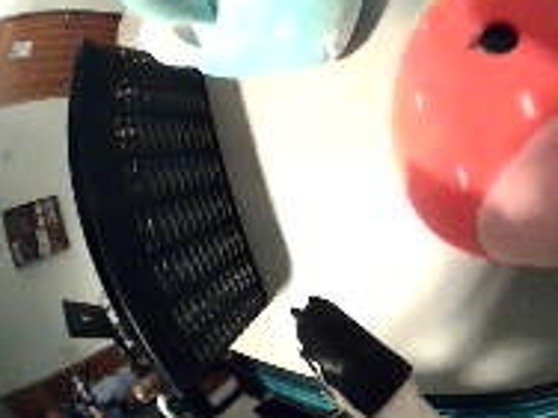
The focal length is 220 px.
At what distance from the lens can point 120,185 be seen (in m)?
0.157

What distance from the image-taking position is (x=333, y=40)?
9.7cm

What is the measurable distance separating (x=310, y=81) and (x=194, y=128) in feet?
0.421

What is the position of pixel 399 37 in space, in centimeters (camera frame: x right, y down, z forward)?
(7.5, -11.2, 10.6)

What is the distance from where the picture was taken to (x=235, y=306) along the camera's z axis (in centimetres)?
22.5

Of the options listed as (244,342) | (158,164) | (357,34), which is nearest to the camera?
(357,34)

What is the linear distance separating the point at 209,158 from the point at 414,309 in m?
0.238

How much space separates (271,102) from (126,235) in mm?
161

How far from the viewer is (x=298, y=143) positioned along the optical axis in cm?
18.0

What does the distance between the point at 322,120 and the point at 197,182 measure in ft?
0.432

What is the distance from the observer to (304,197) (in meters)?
0.191

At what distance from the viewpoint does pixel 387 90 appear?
12.3cm

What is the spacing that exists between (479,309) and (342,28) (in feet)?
0.694

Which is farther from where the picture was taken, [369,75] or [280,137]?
[280,137]

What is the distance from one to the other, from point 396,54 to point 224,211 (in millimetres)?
208

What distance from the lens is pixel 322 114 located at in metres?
0.159

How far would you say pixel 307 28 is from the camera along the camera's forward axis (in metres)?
0.086

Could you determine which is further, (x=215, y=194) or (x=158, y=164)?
(x=215, y=194)

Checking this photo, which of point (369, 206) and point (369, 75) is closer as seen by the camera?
point (369, 75)

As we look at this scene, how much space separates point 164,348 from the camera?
0.157 m

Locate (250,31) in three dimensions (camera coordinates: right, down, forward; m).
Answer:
(-0.016, -0.084, 0.088)

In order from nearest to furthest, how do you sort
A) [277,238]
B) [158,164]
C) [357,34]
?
[357,34] → [158,164] → [277,238]

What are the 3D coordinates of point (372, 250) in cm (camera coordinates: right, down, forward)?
(7.1, 3.3, 16.3)
